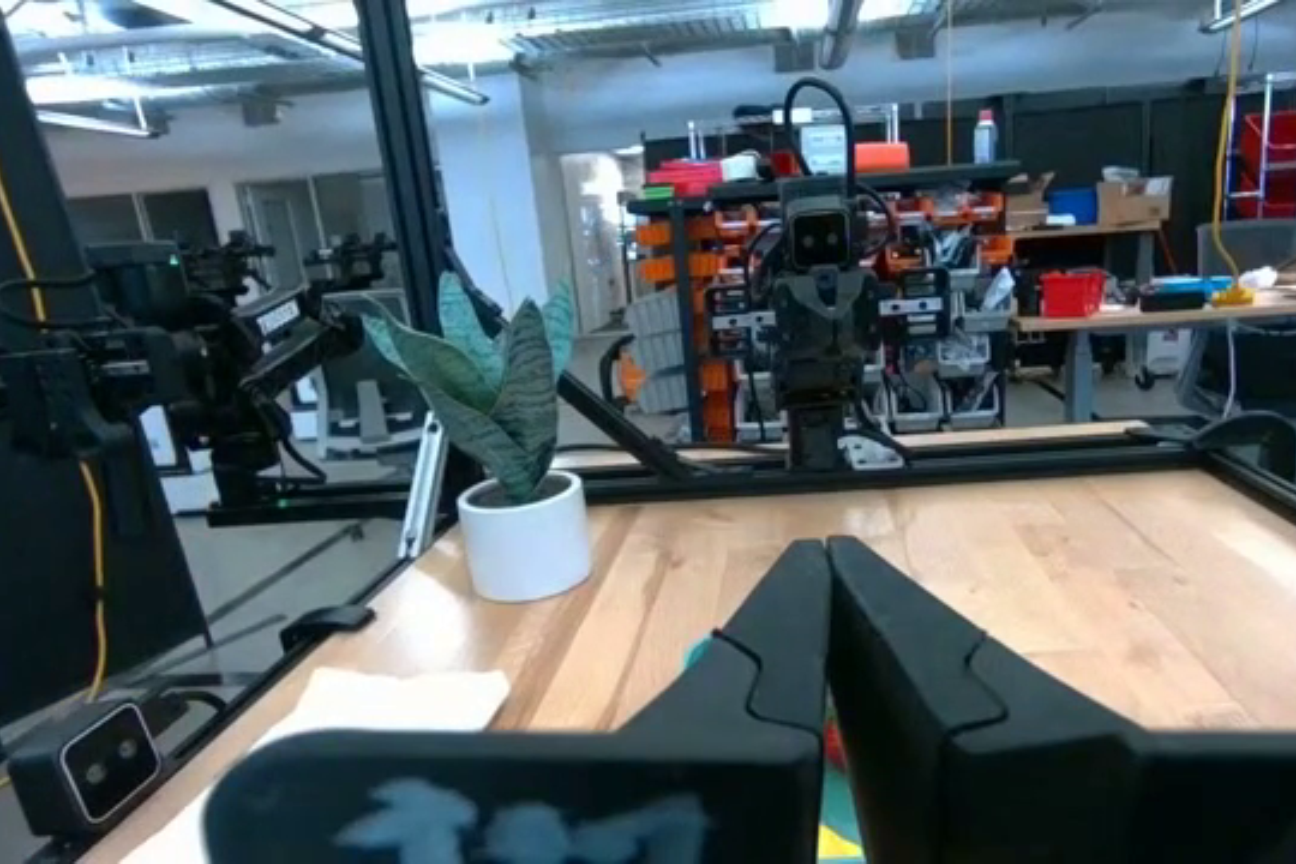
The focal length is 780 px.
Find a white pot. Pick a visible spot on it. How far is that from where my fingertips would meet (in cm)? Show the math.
Where the fingertips would meet: at (821, 570), depth ~ 10.9 cm
White pot: at (526, 541), depth ~ 56.7 cm
Forward = object depth - fingertip depth = 56.7 - 10.9 = 45.8 cm
Right of the fingertips ~ -17.0 cm
Down from the fingertips ~ 5.7 cm
Total distance = sqrt(forward**2 + right**2 + down**2) = sqrt(45.8**2 + (-17.0)**2 + 5.7**2) = 49.2 cm
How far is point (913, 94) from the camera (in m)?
4.660
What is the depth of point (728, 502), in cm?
75.4
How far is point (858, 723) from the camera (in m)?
0.084
